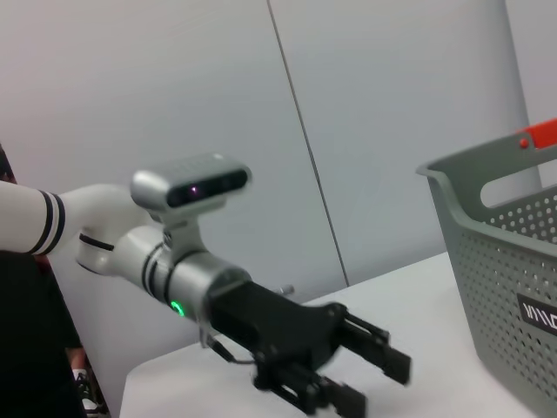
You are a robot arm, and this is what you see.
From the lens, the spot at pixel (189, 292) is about 446 mm away.
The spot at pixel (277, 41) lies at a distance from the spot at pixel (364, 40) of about 130 mm.
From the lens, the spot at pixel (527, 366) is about 388 mm away.
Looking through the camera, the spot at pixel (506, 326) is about 402 mm away.
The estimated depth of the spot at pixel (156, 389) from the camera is 655 mm.
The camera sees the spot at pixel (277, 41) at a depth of 756 mm.
